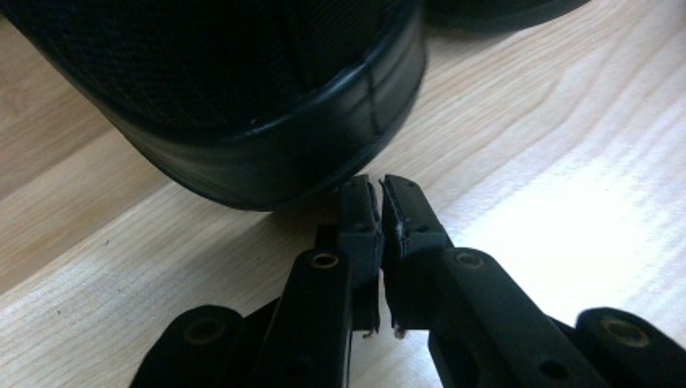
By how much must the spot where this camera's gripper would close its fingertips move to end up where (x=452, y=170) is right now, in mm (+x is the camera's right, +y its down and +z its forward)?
(27, -15, 5)

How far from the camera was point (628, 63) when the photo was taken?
0.126 meters

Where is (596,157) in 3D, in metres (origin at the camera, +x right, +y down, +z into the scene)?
(0.087, -0.013, 0.120)

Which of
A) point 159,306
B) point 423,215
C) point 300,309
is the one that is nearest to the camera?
point 300,309

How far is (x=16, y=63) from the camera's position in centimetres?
11.4

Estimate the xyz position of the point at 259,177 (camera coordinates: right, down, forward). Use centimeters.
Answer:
(-1.8, -0.4, 7.6)

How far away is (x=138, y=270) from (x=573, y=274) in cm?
14.0

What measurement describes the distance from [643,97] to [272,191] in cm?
13.4

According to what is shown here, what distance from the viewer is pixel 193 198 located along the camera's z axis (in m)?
0.114

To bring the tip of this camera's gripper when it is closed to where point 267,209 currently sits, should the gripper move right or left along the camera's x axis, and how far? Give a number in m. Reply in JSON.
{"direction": "left", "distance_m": 0.029}

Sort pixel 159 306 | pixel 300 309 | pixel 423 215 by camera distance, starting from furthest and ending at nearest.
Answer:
1. pixel 159 306
2. pixel 423 215
3. pixel 300 309

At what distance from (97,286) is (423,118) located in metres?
0.119

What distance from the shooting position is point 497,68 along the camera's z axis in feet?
0.406

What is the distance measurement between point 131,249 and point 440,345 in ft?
0.318

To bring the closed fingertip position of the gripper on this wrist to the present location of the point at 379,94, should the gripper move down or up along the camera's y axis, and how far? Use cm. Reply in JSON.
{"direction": "up", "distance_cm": 2.8}

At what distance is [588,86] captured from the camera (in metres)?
0.124

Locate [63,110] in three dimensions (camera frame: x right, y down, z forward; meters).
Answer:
(-0.091, -0.027, 0.113)

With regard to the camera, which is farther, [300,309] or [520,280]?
[520,280]

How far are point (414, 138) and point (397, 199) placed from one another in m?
0.039

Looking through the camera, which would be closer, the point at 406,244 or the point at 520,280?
the point at 406,244

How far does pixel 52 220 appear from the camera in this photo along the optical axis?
10.6 centimetres

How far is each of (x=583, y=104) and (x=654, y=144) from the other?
0.092 ft

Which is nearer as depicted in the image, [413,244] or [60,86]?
[413,244]

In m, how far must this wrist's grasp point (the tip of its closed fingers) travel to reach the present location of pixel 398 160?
0.021

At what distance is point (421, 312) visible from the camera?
0.268 ft

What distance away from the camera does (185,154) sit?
0.068 meters

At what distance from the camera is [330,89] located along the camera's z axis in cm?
6.2
